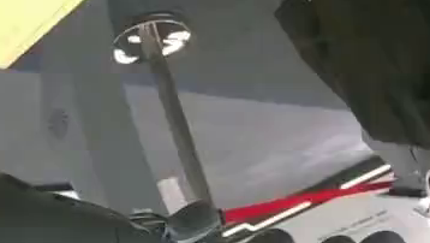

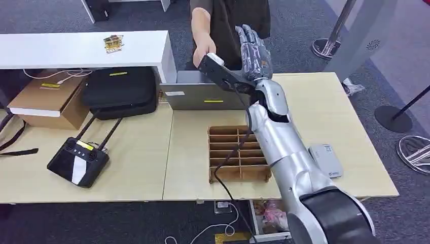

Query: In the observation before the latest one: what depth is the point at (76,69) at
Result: About 165 cm from the camera.
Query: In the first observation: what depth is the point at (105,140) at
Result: Roughly 161 cm.
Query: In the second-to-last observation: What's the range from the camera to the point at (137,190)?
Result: That's 158 cm.
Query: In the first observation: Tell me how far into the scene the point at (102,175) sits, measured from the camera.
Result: The point at (102,175) sits about 153 cm away.
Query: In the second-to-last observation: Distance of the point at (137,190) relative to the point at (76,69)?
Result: Best guess: 42 cm.
